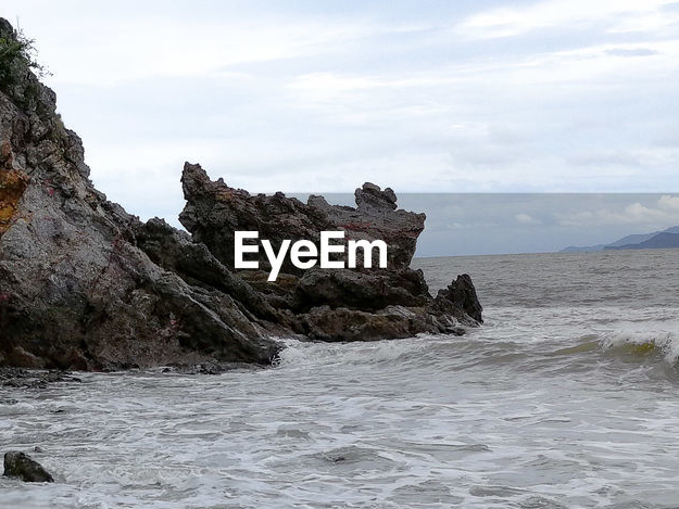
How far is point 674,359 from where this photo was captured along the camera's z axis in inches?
886

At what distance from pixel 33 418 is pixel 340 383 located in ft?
23.8

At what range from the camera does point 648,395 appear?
18.6m

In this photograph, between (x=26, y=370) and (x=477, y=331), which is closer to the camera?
(x=26, y=370)

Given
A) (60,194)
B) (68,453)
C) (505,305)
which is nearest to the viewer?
(68,453)

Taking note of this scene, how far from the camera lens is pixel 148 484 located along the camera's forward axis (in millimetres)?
11200

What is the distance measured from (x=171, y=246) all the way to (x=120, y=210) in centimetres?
301

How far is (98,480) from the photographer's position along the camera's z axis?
37.2ft

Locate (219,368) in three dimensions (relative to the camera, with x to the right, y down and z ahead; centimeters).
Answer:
(-287, 277, 2398)

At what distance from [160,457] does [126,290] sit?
38.0 feet

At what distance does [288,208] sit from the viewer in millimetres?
35195

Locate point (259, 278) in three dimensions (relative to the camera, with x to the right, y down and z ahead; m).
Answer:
(-2.72, 0.82, 33.70)

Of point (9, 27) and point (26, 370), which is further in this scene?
point (9, 27)

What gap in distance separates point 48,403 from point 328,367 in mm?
8481

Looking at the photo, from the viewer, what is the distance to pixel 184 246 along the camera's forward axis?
2840cm

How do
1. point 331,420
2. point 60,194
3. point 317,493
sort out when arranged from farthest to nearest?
point 60,194 > point 331,420 > point 317,493

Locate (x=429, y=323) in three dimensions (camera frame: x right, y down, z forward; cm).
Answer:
(297, 227, 3185)

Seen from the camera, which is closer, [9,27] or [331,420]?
[331,420]

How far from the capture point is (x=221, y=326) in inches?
983

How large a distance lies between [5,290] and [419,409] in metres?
10.1

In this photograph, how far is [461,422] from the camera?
15930mm

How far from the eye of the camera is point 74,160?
2763cm

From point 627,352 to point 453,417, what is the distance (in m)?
8.94
